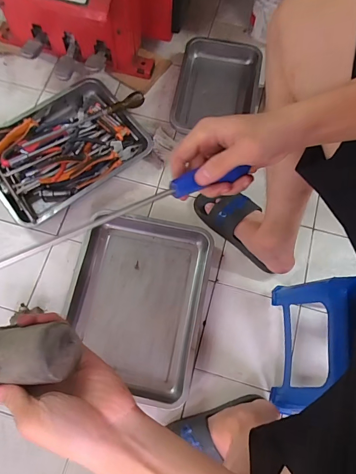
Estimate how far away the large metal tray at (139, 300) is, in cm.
72.5
